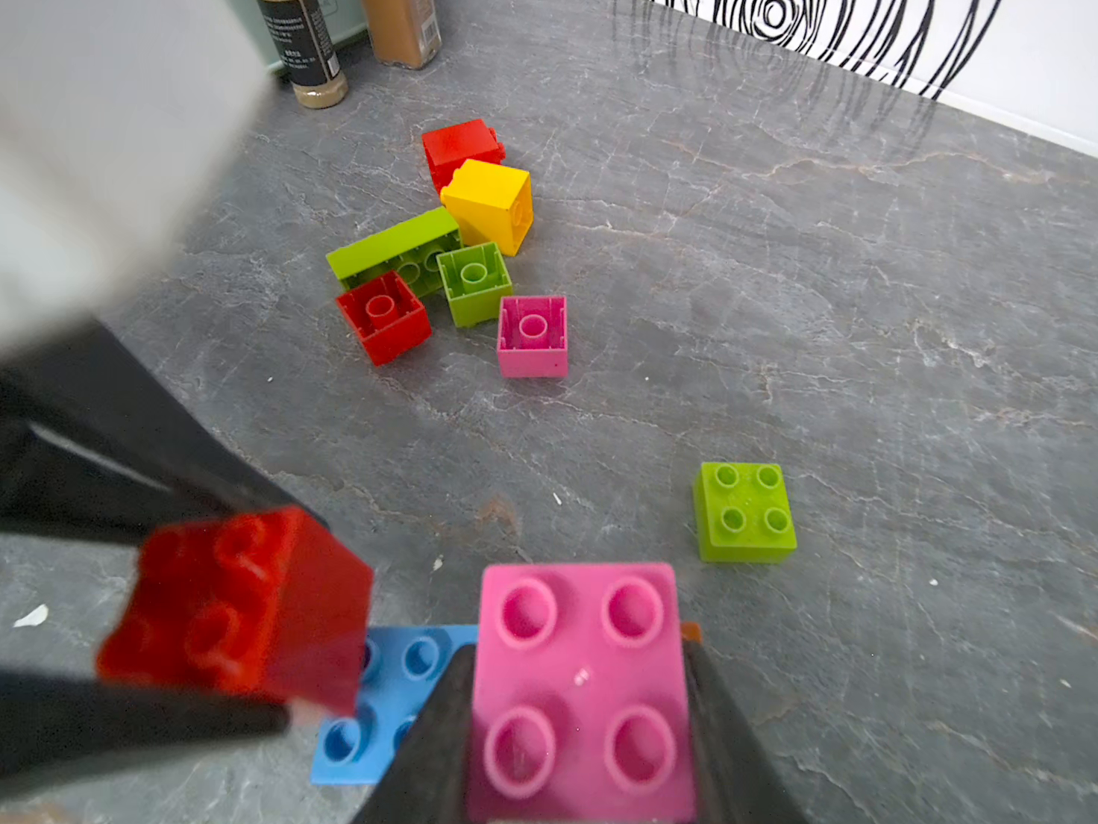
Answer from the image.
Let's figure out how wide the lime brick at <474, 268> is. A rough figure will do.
33 millimetres.
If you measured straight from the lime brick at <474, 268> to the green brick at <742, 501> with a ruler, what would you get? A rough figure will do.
163 millimetres.
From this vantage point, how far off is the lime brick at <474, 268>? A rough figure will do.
253 millimetres.
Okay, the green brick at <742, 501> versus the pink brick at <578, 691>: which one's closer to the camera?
The pink brick.
